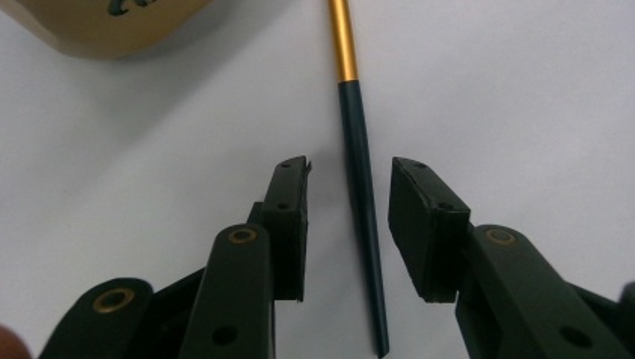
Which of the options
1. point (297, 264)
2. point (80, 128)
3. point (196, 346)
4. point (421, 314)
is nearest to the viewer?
point (196, 346)

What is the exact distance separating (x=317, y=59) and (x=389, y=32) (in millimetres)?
28

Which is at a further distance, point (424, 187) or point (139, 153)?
point (139, 153)

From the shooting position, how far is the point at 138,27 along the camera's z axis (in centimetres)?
9.0

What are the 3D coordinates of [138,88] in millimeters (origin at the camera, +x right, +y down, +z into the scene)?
(-62, -31, 112)

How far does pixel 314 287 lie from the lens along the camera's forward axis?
0.421ft

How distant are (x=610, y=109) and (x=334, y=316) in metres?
0.137

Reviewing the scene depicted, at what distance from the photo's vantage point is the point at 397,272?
0.131 m

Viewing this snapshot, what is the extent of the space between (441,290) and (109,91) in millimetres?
120

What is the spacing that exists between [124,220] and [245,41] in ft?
0.254

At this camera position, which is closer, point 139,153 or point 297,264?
point 297,264

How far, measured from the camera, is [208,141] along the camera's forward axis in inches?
4.59

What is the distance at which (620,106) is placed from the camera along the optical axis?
13.0cm

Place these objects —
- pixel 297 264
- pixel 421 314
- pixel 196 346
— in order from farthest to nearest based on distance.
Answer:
pixel 421 314 > pixel 297 264 > pixel 196 346

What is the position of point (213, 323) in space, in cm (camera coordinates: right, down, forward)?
(-1.6, 2.2, 4.9)

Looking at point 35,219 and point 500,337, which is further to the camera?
point 35,219

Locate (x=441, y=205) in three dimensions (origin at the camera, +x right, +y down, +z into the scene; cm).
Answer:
(2.8, 0.6, 7.5)

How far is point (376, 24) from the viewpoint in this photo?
116mm

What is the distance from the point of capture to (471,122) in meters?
0.125

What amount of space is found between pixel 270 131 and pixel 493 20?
9.2 centimetres

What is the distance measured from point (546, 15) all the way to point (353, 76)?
78mm

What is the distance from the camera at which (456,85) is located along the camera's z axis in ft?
0.401

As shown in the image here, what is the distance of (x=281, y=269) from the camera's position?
0.244 feet
